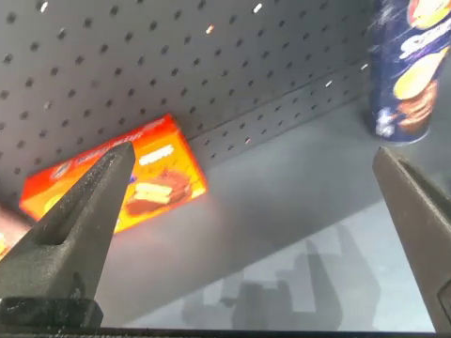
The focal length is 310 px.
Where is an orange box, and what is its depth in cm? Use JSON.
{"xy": [167, 183], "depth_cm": 35.0}
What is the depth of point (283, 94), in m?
0.38
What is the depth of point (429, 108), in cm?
32.6
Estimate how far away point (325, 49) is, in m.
0.36
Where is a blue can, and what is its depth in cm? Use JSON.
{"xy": [412, 24], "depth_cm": 25.4}
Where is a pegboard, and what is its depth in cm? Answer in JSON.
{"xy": [56, 71], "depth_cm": 27.7}
